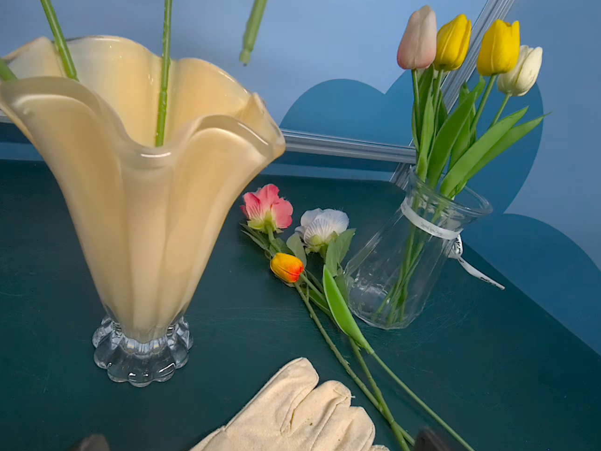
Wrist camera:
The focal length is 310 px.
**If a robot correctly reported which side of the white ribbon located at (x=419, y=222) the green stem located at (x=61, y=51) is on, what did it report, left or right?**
left

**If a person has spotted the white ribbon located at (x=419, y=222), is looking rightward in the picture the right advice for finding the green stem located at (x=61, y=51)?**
no

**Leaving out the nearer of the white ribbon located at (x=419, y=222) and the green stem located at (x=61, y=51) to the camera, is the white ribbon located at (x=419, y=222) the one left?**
yes

